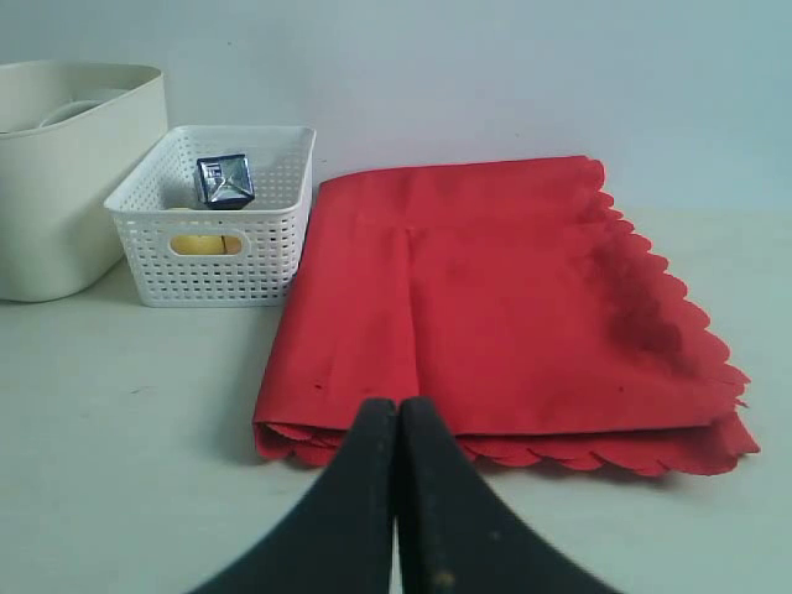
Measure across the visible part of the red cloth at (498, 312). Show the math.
Real size ~ 30.6 cm
Opposite edges: (287, 305), (707, 319)
Size in pixels = sqrt((707 - 287)**2 + (319 - 305)**2) = 420 px
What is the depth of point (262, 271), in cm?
48.3
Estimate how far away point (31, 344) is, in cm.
44.9
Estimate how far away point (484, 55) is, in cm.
61.2
